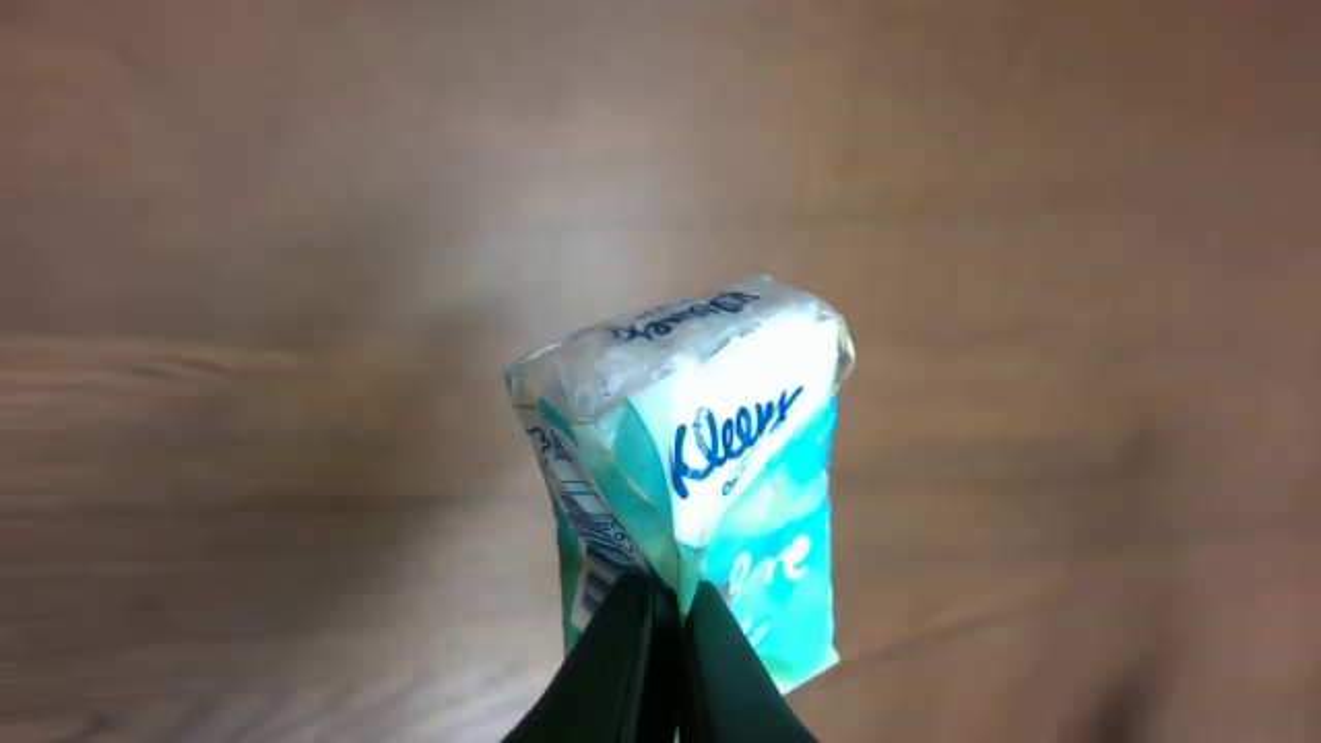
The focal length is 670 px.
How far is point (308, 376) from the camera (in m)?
0.308
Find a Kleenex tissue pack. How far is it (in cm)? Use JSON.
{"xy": [675, 405], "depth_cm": 8.9}
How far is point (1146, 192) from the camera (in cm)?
46.8
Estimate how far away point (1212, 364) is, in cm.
49.8
